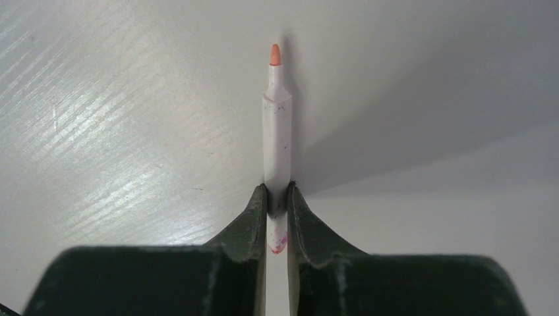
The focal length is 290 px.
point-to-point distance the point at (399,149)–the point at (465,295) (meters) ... 0.107
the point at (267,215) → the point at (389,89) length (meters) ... 0.071
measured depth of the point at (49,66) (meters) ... 0.125
